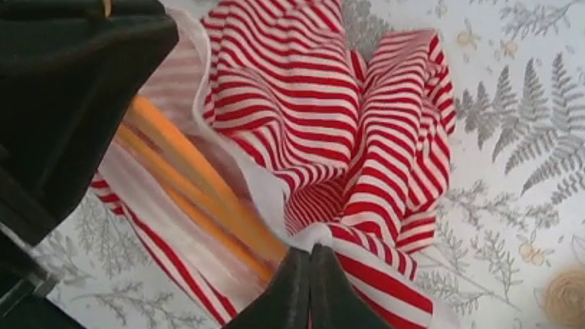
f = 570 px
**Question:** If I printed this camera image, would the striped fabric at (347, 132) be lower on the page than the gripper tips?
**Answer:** No.

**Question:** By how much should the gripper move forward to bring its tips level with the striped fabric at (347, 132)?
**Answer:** Around 0.173m forward.

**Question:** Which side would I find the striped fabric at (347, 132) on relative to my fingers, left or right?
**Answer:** I'm going with right.

